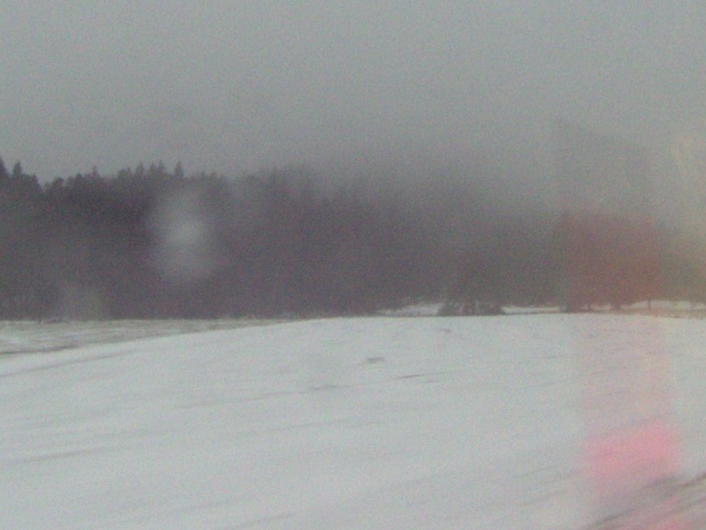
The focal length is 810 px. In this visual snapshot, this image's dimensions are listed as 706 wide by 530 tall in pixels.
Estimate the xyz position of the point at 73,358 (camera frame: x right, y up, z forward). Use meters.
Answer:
(-9.20, -2.95, 25.38)

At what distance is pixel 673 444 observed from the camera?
1166 cm

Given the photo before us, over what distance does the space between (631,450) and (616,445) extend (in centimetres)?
62

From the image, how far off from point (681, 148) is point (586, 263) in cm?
65

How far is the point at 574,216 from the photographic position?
13.5 ft

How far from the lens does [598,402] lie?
16.4 meters

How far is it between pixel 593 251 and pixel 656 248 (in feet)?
0.91

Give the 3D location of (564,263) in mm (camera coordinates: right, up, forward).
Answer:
(1001, 1, 4165)

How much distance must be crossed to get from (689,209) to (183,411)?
11.7m

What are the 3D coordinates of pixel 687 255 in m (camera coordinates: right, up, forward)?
(1.50, 0.04, 3.99)

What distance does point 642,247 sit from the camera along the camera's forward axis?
408 centimetres

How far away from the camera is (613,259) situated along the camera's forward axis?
13.5 feet

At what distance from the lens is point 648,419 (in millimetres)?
14445

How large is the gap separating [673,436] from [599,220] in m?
9.15

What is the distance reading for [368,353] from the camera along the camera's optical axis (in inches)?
1140

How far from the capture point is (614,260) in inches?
162

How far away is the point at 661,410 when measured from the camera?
15716mm
